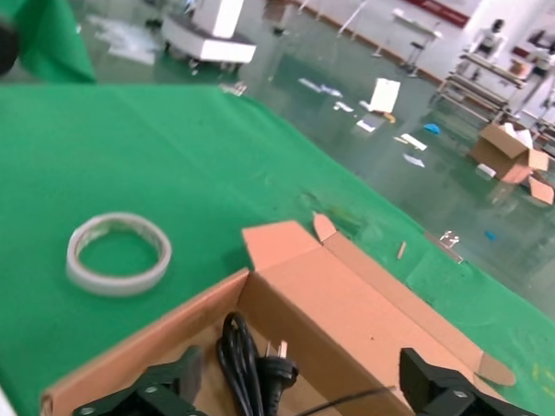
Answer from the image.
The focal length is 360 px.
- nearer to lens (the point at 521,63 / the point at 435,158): point at 435,158
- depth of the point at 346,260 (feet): 1.6
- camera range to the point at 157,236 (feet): 1.2
